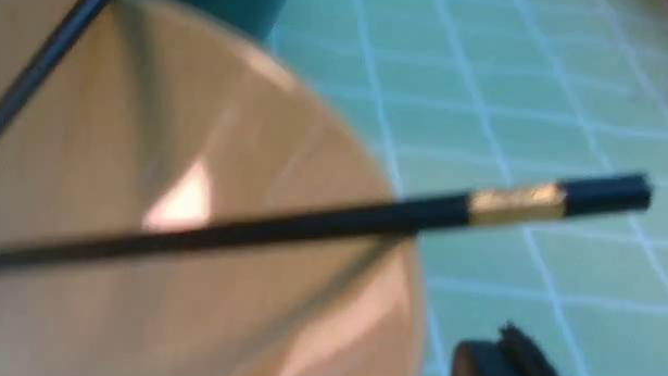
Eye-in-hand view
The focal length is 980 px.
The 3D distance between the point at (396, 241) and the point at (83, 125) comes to 10 centimetres.
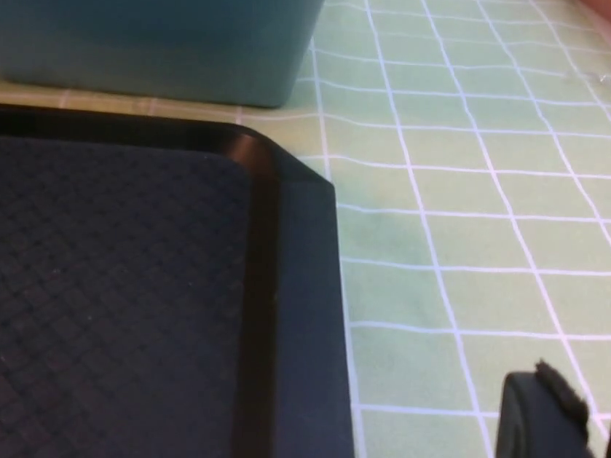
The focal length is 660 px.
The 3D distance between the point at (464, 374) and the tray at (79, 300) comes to 15 centimetres.
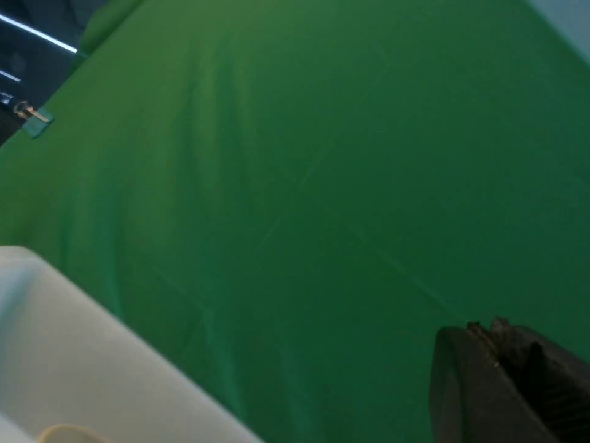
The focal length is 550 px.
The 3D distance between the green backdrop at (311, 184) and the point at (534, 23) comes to 27 centimetres.
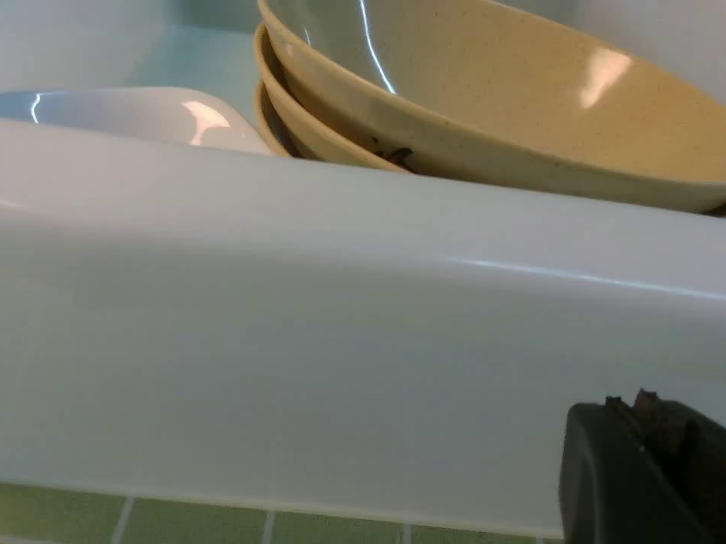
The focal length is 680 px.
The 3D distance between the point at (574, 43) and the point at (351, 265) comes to 31 centimetres.
